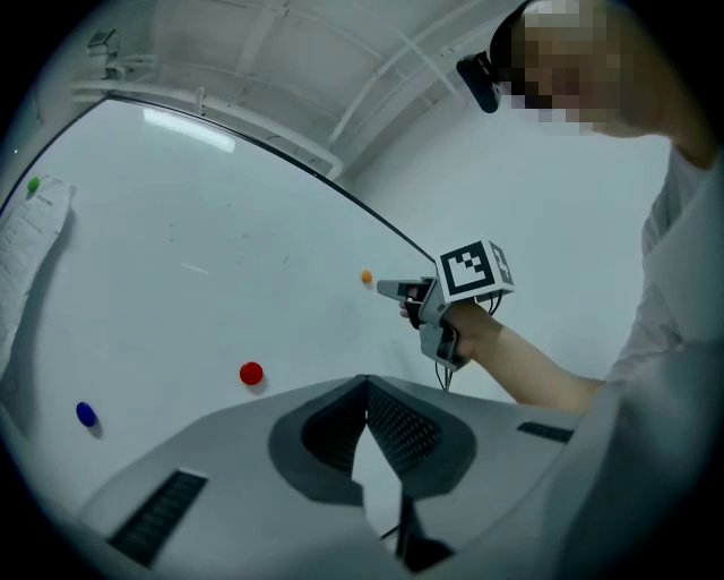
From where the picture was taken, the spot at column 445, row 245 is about 76.8 cm away.
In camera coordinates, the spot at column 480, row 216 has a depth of 64.4 cm.
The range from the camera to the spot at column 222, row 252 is 19.7 cm.
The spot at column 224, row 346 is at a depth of 17.5 cm.
